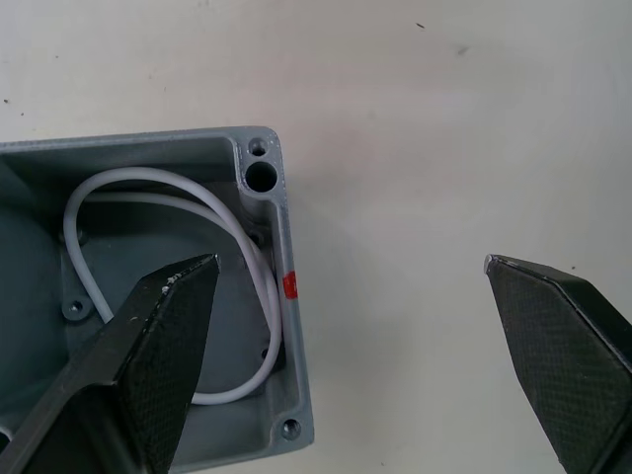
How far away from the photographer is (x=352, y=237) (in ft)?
0.444

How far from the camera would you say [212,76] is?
0.134 m

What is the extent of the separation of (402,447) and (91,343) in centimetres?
10.1

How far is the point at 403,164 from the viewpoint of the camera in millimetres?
141

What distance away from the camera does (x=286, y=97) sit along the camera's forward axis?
0.448 feet

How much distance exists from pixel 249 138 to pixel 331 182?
2.07 inches

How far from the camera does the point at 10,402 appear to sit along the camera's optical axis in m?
0.086

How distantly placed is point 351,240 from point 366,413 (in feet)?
0.186

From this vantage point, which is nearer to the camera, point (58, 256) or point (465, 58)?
point (58, 256)

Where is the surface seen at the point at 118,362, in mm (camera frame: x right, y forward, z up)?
(-29, 57, -19)

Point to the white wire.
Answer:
(273,305)

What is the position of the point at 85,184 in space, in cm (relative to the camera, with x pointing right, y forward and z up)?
(-6.2, 10.3, 1.4)

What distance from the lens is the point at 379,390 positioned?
126 mm

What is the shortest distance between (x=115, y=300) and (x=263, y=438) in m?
0.065

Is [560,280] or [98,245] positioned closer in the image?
[560,280]

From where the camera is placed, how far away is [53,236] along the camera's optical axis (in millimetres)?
115

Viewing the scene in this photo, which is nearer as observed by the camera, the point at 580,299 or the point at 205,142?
the point at 580,299

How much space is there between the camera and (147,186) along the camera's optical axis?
0.381 feet
